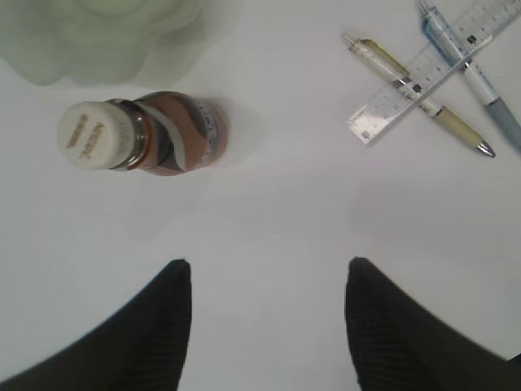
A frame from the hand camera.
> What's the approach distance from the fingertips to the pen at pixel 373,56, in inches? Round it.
Close to 9 in.
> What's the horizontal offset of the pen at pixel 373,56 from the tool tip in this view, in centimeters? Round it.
Approximately 8 cm to the right.
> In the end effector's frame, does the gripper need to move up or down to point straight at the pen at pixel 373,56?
Go up.
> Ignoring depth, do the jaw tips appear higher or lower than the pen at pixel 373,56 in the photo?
In the photo, the jaw tips appear lower than the pen at pixel 373,56.
